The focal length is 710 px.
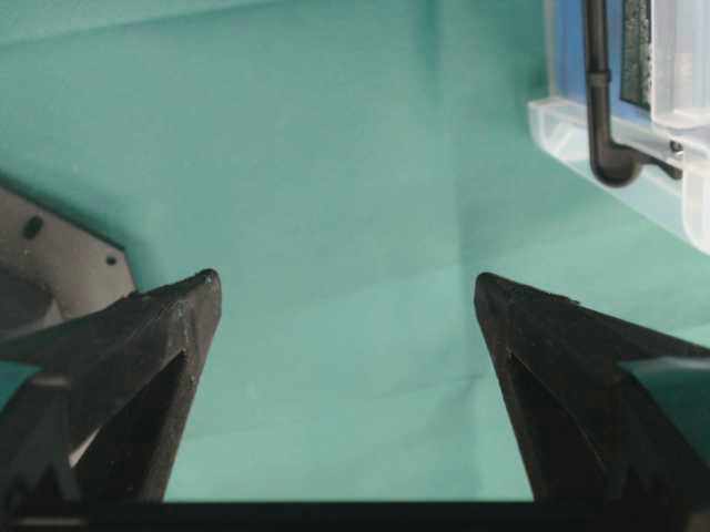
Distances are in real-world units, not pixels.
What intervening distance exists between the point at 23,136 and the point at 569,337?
0.319 metres

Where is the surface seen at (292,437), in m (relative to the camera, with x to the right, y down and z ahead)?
(-0.033, 0.114, 0.457)

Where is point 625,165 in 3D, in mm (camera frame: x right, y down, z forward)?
(120, -40, 300)

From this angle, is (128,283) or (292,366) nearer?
(128,283)

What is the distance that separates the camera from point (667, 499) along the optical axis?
0.286 feet

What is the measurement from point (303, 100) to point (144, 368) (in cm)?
27.7

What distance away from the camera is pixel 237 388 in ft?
1.426

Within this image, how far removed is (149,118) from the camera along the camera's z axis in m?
0.362

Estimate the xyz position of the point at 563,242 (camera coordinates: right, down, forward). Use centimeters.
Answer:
(13.5, -1.1, 43.4)

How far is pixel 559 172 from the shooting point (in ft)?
1.361

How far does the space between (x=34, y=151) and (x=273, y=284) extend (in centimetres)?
14.5

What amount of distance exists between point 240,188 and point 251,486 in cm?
20.5

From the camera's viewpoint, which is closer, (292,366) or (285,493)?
(292,366)

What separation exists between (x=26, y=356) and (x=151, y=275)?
0.969ft

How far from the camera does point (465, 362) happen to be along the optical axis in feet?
1.498

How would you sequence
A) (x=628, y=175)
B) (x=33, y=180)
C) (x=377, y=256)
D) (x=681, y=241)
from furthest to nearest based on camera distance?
(x=681, y=241) → (x=377, y=256) → (x=33, y=180) → (x=628, y=175)

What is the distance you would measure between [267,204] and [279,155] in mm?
28

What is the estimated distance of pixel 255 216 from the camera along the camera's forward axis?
0.393 meters

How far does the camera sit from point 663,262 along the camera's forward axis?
45.3 cm

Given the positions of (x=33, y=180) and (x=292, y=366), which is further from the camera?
(x=292, y=366)

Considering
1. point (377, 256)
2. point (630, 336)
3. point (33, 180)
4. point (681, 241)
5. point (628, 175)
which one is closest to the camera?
point (630, 336)

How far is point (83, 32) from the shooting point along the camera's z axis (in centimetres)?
34.1

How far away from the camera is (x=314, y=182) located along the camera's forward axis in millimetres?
391
